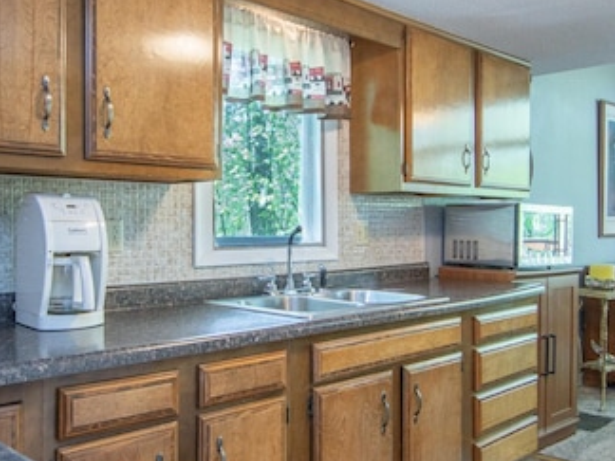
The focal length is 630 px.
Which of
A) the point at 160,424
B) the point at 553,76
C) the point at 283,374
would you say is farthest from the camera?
the point at 553,76

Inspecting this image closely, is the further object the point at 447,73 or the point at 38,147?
the point at 447,73

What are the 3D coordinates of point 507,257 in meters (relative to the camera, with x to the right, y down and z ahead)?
(1.03, 0.14, 3.41)

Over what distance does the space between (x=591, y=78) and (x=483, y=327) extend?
3.51m

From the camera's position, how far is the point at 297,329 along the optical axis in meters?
1.95

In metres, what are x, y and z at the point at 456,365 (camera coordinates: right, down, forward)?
(0.60, 0.55, 2.65)

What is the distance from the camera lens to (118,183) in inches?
86.3

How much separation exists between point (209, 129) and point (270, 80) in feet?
1.93

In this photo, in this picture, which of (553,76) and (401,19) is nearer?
(401,19)

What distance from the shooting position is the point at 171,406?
1.65m

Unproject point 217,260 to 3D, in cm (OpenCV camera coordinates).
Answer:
(-36, 12, 251)

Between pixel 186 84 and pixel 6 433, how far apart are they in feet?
3.89

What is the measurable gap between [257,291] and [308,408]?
2.38 feet

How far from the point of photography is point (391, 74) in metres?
2.92

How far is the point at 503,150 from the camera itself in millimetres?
3512

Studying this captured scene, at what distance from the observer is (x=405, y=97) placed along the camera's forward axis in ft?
9.54

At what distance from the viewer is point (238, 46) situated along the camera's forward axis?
2454mm

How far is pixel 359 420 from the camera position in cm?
220

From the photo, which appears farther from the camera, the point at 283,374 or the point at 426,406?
the point at 426,406

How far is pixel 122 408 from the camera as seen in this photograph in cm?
154

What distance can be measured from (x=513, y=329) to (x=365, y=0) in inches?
63.8

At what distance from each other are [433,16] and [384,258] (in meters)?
1.20

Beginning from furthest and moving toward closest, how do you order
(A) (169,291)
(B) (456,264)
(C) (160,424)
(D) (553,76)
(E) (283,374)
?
1. (D) (553,76)
2. (B) (456,264)
3. (A) (169,291)
4. (E) (283,374)
5. (C) (160,424)
